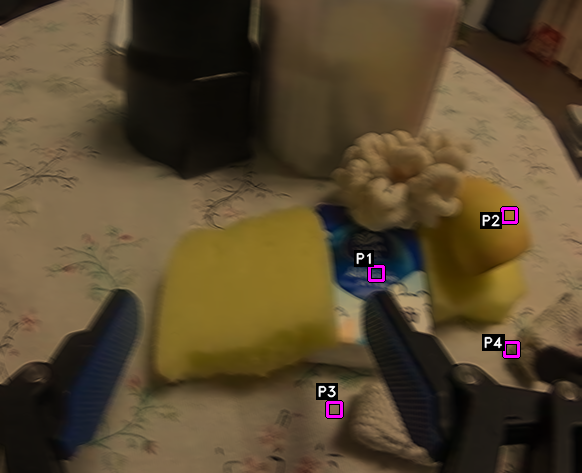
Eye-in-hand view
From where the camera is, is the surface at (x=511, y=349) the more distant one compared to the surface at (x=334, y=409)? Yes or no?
Yes
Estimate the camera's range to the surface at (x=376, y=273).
6.4 inches
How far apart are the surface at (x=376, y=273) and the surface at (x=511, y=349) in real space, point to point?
4.0 inches
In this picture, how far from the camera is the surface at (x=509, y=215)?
6.0 inches
